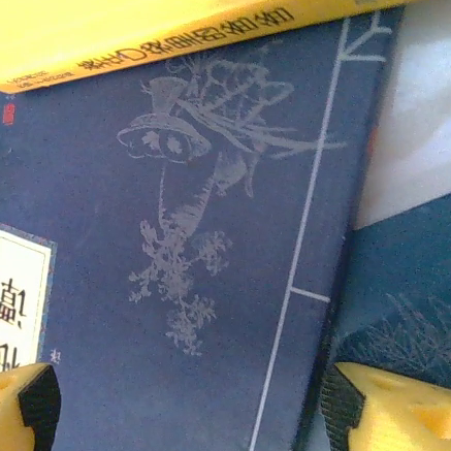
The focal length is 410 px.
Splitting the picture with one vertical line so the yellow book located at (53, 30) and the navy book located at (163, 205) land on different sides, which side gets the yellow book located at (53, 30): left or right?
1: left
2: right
1: left
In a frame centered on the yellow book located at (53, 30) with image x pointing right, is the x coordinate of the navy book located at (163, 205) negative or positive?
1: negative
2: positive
2: positive
